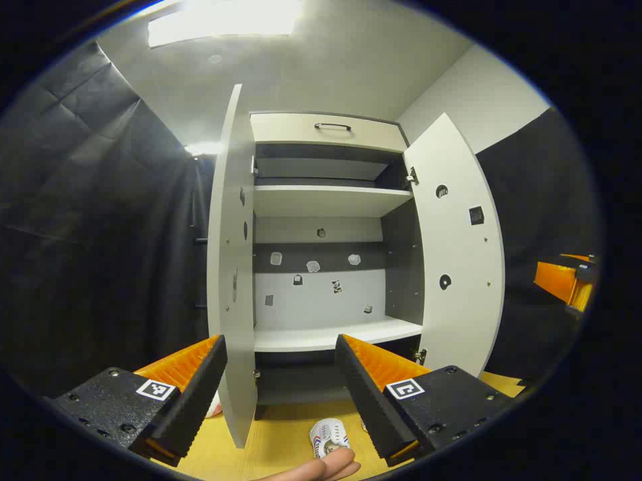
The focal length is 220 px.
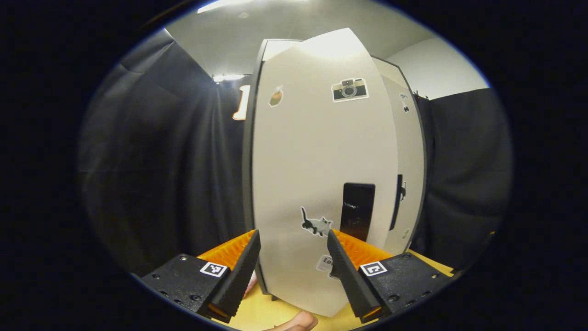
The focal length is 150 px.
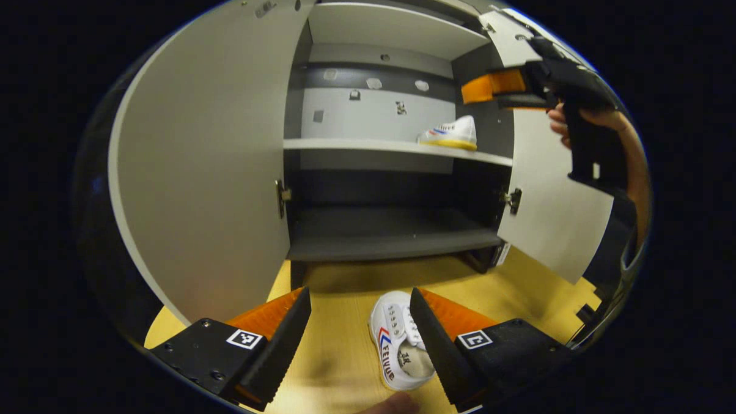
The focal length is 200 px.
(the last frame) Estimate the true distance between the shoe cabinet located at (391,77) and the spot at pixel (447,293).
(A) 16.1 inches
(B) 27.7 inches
B
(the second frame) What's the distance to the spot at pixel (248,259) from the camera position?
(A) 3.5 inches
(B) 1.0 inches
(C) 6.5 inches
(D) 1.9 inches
A
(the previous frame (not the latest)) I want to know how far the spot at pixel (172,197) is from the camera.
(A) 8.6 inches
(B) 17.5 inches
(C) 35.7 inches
B
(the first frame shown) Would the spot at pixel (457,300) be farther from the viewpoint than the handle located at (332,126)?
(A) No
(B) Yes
A
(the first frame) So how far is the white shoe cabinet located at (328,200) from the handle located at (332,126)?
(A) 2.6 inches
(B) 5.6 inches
A
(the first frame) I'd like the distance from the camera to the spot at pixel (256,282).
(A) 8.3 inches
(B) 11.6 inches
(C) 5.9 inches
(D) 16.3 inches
C
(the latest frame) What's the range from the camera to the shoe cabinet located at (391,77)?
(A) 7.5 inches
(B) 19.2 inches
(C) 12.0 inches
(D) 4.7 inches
B
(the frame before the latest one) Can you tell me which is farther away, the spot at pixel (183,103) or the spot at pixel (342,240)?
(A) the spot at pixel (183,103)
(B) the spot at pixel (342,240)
A
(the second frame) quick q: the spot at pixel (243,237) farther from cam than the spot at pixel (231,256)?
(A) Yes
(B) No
A
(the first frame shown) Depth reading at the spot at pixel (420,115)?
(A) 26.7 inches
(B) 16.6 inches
B
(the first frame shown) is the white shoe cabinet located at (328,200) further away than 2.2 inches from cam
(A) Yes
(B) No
A
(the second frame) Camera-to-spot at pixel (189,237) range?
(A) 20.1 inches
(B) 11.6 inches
A
